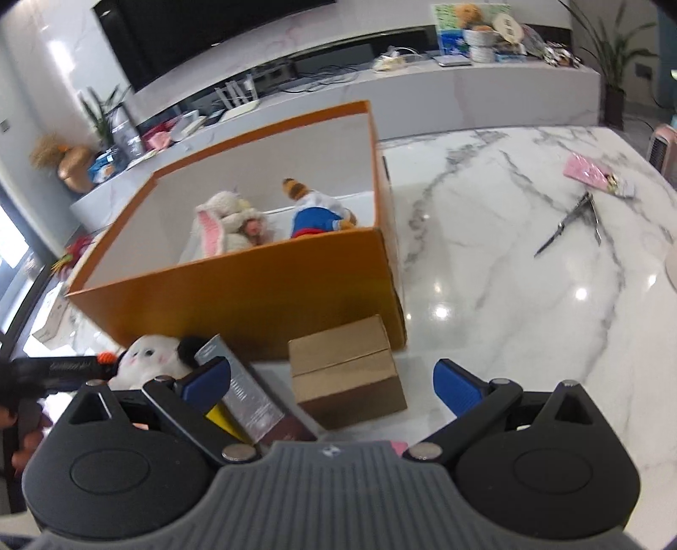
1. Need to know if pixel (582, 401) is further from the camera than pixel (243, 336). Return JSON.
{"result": false}
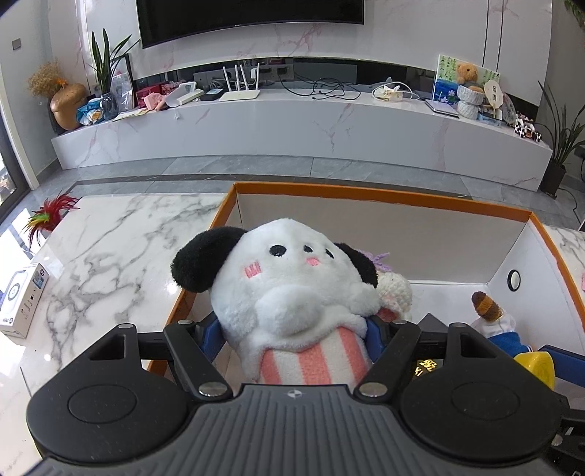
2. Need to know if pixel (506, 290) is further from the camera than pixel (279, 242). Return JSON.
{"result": true}
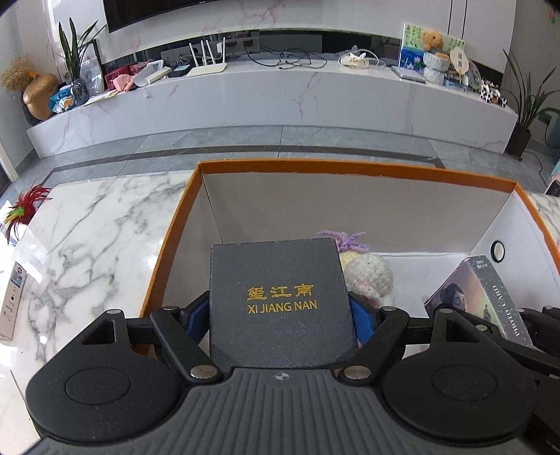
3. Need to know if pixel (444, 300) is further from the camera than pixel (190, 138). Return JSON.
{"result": false}
